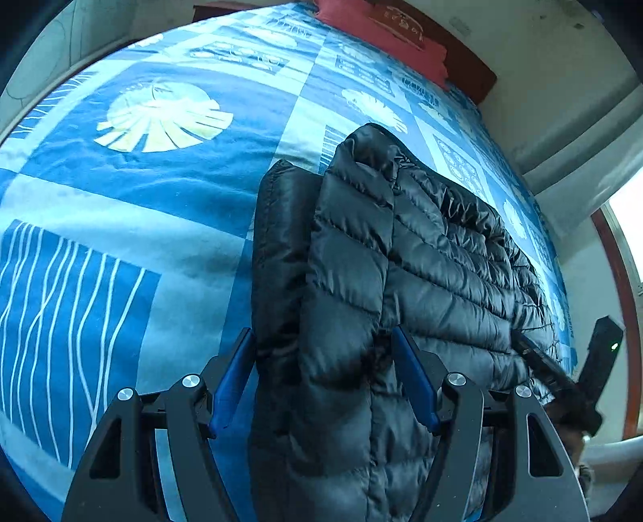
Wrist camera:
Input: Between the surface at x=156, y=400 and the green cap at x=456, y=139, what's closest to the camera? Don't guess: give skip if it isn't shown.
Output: skip
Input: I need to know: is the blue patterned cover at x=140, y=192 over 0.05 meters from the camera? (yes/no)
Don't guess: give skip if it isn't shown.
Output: yes
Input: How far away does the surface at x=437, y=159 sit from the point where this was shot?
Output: 0.383 meters
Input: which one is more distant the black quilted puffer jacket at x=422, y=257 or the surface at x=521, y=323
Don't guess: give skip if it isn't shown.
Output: the surface at x=521, y=323
